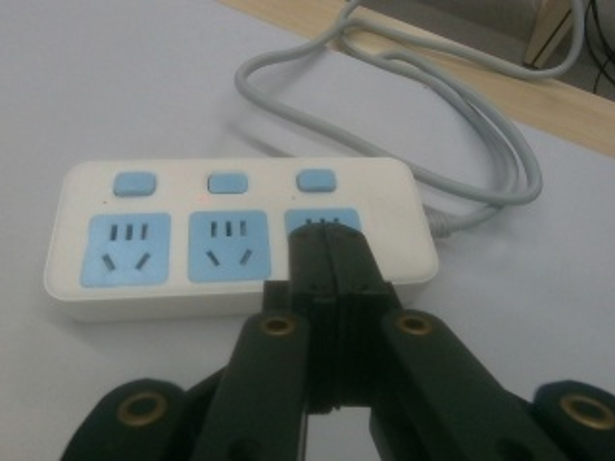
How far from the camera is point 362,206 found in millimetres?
198

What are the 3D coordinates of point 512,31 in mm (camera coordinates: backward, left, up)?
(-1564, -748, 730)

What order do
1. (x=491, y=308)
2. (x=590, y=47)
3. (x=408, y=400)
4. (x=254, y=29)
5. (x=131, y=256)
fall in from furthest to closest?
(x=590, y=47) → (x=254, y=29) → (x=491, y=308) → (x=131, y=256) → (x=408, y=400)

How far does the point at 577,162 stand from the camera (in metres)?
0.278

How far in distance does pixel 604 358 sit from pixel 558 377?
0.094ft

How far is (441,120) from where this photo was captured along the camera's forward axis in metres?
0.282

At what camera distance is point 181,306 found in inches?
6.74

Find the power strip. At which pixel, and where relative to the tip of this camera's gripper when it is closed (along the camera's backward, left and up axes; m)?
[233, 235], offset (-0.067, 0.035, 0.006)

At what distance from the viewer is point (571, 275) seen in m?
0.231

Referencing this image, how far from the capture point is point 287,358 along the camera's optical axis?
2.55 inches

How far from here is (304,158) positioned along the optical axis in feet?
0.684

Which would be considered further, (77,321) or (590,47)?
(590,47)

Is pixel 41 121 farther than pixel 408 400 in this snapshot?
Yes

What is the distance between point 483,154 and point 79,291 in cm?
24.0

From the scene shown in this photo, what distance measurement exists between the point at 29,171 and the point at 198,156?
3.55 inches

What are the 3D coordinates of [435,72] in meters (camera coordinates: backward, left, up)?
(-0.305, -0.091, 0.114)

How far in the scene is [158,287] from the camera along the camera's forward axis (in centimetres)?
16.3

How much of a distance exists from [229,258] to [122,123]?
12.6cm
